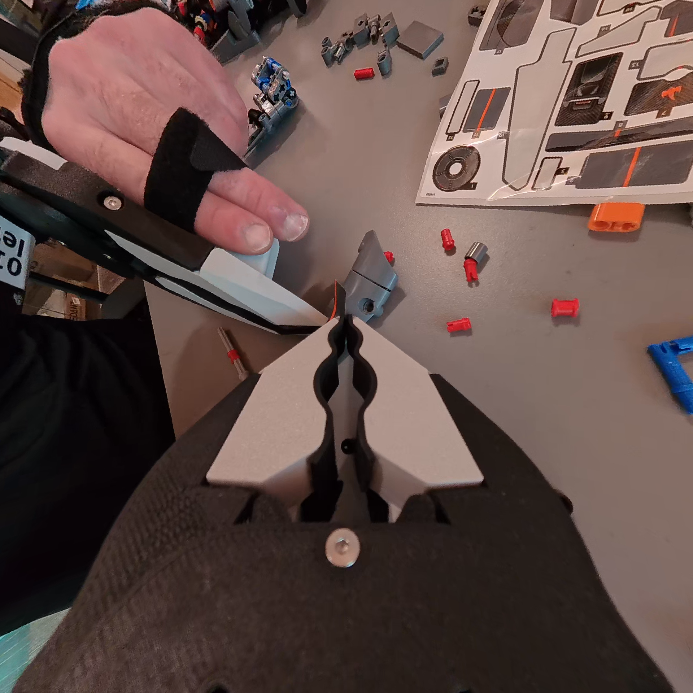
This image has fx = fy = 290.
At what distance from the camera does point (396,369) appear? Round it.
10 cm
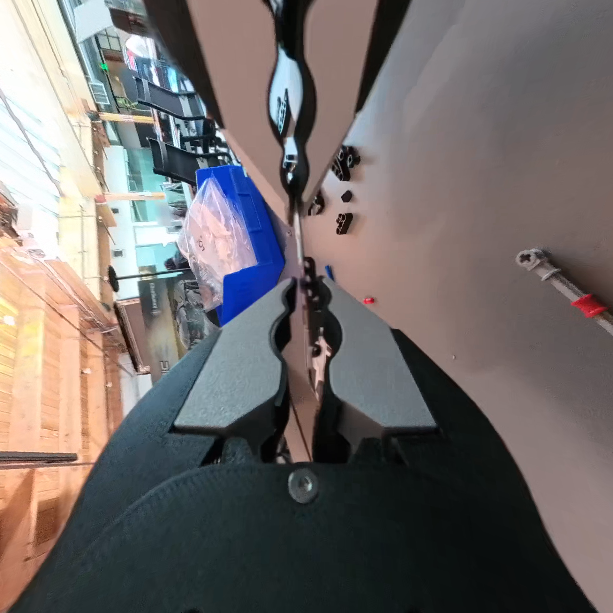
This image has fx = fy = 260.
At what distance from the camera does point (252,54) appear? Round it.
9 cm
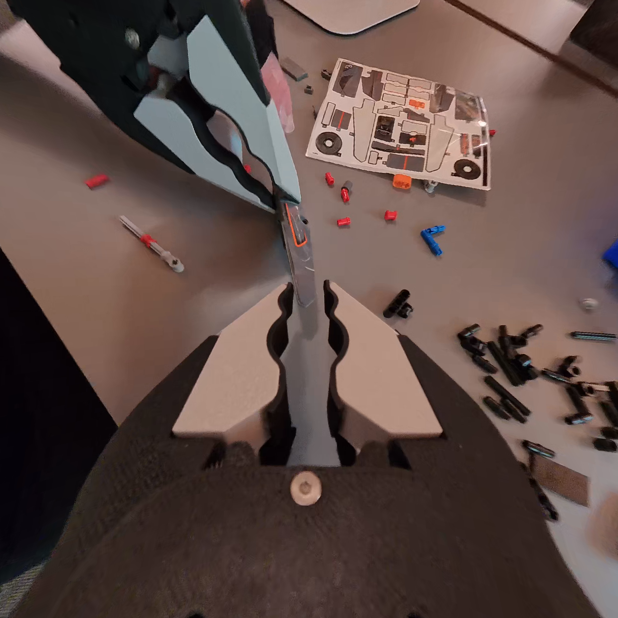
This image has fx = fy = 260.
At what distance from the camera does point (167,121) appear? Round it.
15 cm
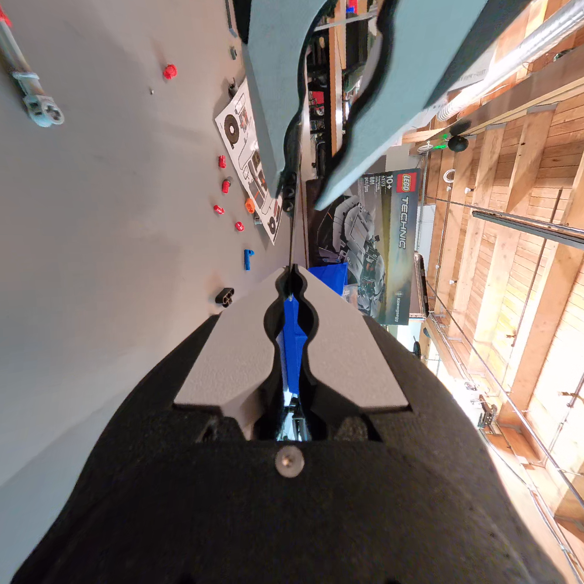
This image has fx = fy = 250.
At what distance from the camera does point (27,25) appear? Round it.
9 cm
